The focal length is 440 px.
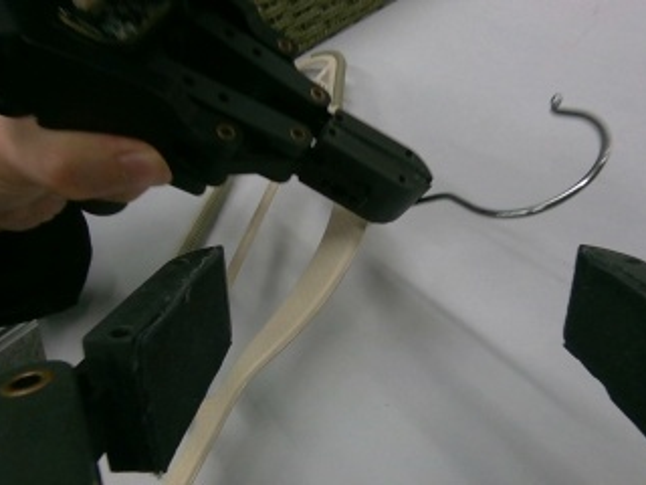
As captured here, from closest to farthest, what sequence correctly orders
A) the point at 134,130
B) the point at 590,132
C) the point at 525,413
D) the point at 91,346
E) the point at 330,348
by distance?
the point at 91,346, the point at 134,130, the point at 525,413, the point at 330,348, the point at 590,132

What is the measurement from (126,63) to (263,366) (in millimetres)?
124

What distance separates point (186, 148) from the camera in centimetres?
12.7

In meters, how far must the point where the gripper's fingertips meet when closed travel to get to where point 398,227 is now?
0.108

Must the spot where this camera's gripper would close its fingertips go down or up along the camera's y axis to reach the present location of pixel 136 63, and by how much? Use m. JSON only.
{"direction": "up", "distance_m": 0.053}

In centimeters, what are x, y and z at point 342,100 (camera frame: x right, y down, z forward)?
(1.4, -10.0, 30.8)

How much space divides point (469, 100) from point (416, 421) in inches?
7.92

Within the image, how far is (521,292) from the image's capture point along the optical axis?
17.4 cm

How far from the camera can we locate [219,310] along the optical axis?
97 millimetres

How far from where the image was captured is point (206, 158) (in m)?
0.126

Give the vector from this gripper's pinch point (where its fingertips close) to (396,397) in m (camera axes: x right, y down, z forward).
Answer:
(0.010, 0.051, 0.050)

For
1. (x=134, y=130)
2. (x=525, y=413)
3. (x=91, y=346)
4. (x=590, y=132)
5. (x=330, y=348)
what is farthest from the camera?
(x=590, y=132)

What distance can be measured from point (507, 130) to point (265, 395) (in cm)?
18.9

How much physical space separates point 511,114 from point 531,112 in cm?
1.1

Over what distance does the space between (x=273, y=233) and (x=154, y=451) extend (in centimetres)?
17.3

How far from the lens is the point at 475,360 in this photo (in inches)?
6.34

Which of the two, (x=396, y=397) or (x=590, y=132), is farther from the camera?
(x=590, y=132)

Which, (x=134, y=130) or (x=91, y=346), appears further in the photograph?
(x=134, y=130)

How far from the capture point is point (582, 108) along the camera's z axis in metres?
0.234

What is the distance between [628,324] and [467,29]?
31.6 centimetres

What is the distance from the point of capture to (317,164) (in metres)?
0.141

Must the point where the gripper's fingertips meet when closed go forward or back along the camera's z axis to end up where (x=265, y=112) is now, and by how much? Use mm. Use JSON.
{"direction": "forward", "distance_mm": 24}

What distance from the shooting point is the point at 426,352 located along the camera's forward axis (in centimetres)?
16.9

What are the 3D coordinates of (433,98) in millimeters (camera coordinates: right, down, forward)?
(72, -95, 282)

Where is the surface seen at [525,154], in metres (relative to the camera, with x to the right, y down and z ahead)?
(0.108, -0.047, 0.224)

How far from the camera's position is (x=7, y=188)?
149 millimetres

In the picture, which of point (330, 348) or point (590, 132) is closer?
point (330, 348)
